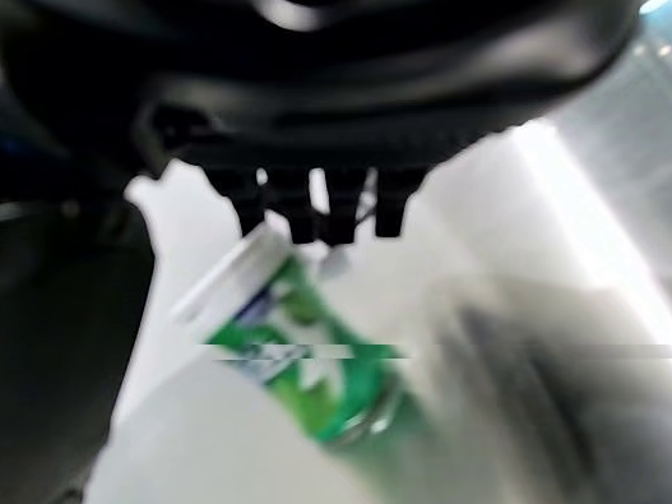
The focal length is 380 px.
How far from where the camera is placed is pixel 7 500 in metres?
0.066

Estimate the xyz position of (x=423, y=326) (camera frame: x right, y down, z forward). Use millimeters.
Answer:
(51, 43, 222)

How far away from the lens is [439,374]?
0.683ft

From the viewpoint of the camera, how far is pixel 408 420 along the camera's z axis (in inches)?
7.83

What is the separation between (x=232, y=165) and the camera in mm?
80

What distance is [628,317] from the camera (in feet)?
0.694

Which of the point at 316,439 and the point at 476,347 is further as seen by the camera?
the point at 476,347

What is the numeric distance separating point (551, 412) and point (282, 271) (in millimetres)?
155

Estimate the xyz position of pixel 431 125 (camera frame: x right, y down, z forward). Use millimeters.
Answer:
(15, -20, 62)

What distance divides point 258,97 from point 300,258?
0.115 meters

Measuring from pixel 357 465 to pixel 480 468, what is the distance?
0.194 feet

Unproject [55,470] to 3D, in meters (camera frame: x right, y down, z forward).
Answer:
(-0.053, 0.041, 0.072)

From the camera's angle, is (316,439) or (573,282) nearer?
(316,439)

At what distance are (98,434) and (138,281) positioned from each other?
3.5cm

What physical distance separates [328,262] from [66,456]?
0.602 feet

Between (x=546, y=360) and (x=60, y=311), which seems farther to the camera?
(x=546, y=360)

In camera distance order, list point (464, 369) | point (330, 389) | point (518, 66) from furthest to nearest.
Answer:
point (464, 369) > point (330, 389) > point (518, 66)

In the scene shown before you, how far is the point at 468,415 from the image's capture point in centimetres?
19.7

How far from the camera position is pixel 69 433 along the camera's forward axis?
2.80 inches

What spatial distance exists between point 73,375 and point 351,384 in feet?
0.341

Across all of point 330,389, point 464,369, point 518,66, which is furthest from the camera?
point 464,369

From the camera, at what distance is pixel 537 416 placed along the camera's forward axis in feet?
0.637

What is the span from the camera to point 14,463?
6.4 centimetres
